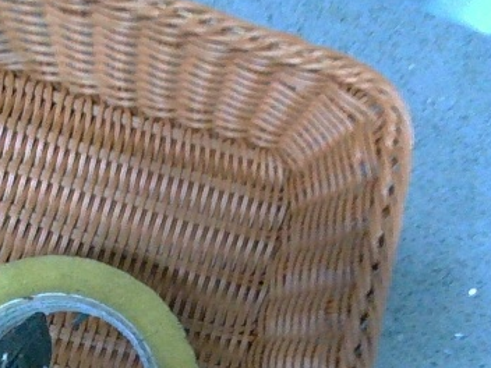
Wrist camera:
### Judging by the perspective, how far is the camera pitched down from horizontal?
67 degrees

